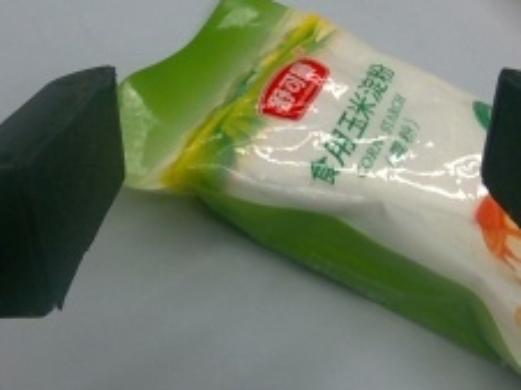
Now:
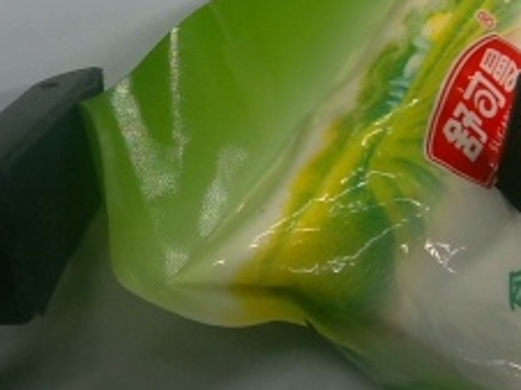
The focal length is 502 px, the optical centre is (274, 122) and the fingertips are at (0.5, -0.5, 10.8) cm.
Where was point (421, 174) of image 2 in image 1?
[253, 121]
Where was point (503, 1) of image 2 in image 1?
[314, 41]
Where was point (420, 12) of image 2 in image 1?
[258, 55]
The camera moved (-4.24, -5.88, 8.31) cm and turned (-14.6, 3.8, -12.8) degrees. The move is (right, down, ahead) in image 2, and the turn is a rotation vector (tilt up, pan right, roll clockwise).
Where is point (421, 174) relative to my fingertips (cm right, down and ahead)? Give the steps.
Same point in image 1: (253, 121)
Lens distortion: small
With the camera's turn undone = (253, 121) rotated by (14.6, -3.8, 12.8) degrees = (234, -18)
Parallax in y = -18 - 174 = -192 px
Pixels from centre = -18 - 122 = -140 px
Depth = (focal length * move down - pixels from centre * move ahead) / parallax = (502 * (-5.88) - (-140) * 8.31) / (-192) = (-2951.76 - (-1163.4)) / (-192) = -1788.36 / (-192) = 9.3 cm
Right of the camera = (x - centre x) * depth / focal length = (421 - 274) * 9.3 / 502 = 2.7 cm
Down from the camera = (y - centre y) * depth / focal length = (174 - 122) * 9.3 / 502 = 1.0 cm
Offset = (right, down, depth) - fingertips = (2.7, 1.0, 9.3) - (0.5, -0.5, 10.8) = (2.2, 1.5, -1.5) cm
Is that point where the fingertips would close? maybe
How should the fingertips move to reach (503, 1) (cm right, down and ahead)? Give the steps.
Same point in image 1: (314, 41)
Lens distortion: small
With the camera's turn undone = (314, 41) rotated by (14.6, -3.8, 12.8) degrees = (316, -89)
Parallax in x = 316 - 503 = -187 px
Pixels from centre = 316 - 274 = 42 px
Depth = (focal length * move right - pixels from centre * move ahead) / parallax = (502 * (-4.24) - 42 * 8.31) / (-187) = (-2128.48 - 349.02) / (-187) = -2477.5 / (-187) = 13.2 cm
Right of the camera = (x - centre x) * depth / focal length = (503 - 274) * 13.2 / 502 = 6.0 cm
Down from the camera = (y - centre y) * depth / focal length = (1 - 122) * 13.2 / 502 = -3.2 cm
Offset = (right, down, depth) - fingertips = (6.0, -3.2, 13.2) - (0.5, -0.5, 10.8) = (5.5, -2.7, 2.4) cm
Is that point where the fingertips would close? no
